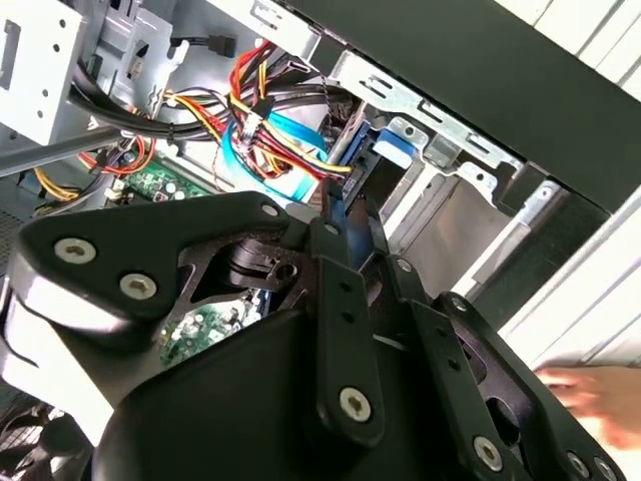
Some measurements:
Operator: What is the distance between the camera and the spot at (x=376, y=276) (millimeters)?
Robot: It's roughly 127 millimeters from the lens.
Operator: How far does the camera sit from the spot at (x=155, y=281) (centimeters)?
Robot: Looks like 7.2 centimeters.
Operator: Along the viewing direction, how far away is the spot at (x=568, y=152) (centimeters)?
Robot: It's roughly 14.5 centimeters from the lens.
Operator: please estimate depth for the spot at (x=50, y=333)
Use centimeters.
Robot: Roughly 6.7 centimeters.
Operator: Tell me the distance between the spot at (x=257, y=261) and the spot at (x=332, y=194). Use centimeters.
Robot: Roughly 4.7 centimeters in a straight line.
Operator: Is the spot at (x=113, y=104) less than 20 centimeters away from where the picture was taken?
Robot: No.
